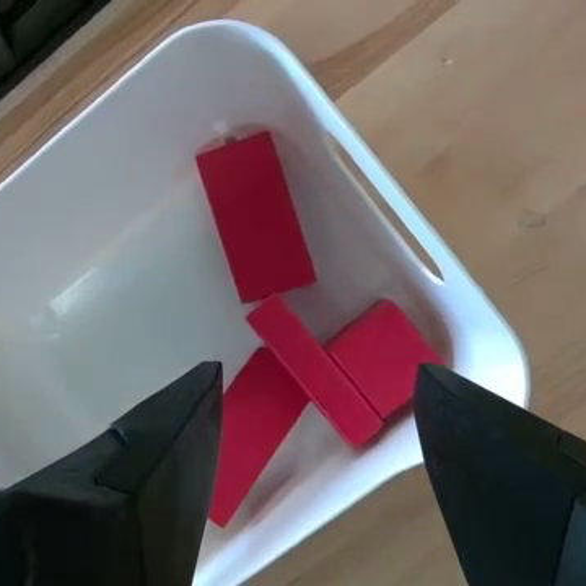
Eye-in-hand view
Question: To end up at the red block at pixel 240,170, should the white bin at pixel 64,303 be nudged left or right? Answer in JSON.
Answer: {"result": "right"}

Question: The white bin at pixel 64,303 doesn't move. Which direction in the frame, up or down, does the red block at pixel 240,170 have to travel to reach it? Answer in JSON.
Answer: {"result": "down"}

